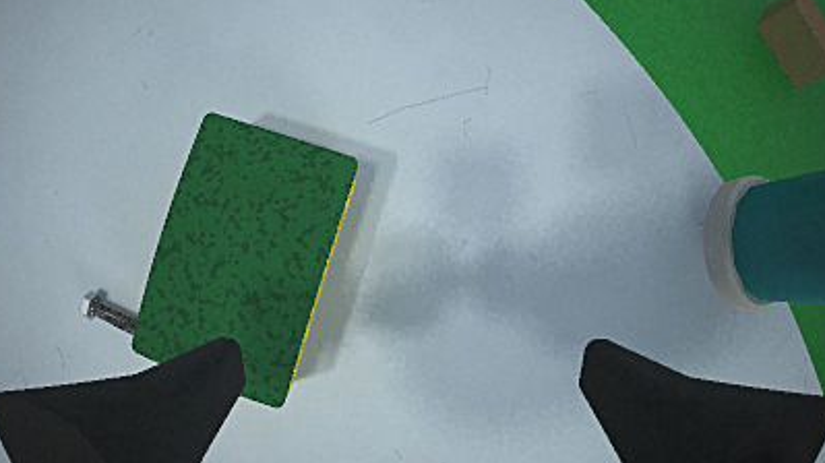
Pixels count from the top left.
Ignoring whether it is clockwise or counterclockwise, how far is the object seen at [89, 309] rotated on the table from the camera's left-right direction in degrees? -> 18
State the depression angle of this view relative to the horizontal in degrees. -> 80
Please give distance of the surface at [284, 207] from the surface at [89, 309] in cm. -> 11.8
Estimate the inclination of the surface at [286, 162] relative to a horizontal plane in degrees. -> 0
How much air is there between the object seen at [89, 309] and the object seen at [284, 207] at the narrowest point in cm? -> 1.0
